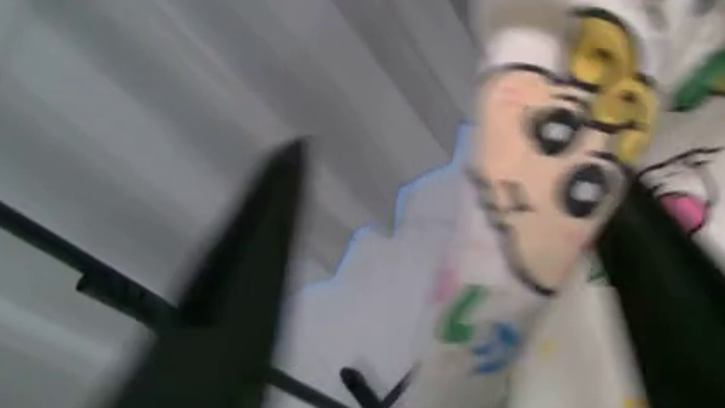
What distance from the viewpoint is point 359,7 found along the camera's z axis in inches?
50.89

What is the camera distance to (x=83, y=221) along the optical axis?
46.07 inches

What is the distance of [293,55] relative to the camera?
1278 millimetres

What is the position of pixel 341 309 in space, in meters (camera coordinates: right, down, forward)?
(-0.048, 0.247, 1.342)

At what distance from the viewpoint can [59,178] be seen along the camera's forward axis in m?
1.094

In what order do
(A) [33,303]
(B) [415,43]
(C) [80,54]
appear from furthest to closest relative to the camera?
(B) [415,43]
(A) [33,303]
(C) [80,54]

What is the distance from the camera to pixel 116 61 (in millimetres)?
1063

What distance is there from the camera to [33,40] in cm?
96.9

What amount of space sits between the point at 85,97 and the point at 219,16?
0.300 meters

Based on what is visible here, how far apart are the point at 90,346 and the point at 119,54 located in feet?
2.379

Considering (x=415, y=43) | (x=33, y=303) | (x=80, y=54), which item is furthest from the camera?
(x=415, y=43)

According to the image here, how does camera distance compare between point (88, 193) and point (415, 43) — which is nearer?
point (88, 193)

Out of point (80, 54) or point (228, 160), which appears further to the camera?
point (228, 160)

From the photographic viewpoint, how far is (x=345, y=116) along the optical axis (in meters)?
1.469

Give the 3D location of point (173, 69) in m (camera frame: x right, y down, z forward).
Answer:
(-0.382, -0.272, 1.133)

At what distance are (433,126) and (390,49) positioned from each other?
244 millimetres

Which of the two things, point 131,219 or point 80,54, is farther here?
point 131,219

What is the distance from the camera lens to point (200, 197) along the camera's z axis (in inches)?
52.35

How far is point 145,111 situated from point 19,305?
0.490 meters

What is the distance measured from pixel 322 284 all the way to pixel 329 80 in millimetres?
507

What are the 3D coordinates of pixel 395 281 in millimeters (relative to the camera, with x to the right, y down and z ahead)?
(76, 179, 1309)

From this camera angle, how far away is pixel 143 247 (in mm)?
1285

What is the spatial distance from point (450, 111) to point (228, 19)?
0.643 meters
